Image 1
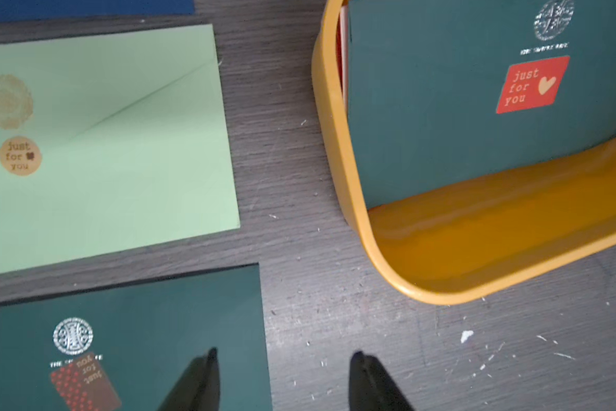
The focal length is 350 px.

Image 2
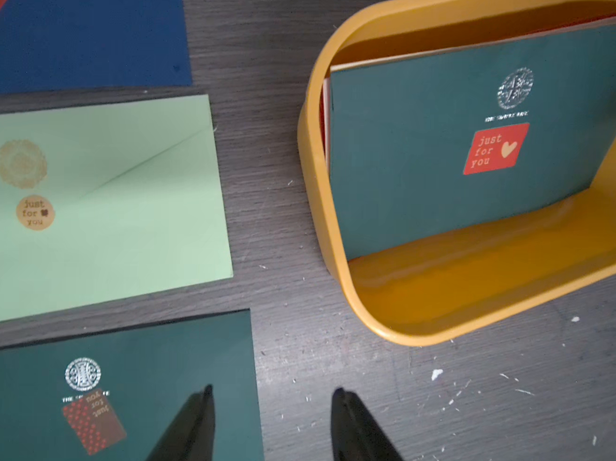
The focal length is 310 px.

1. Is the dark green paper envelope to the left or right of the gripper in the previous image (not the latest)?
right
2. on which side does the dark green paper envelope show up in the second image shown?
right
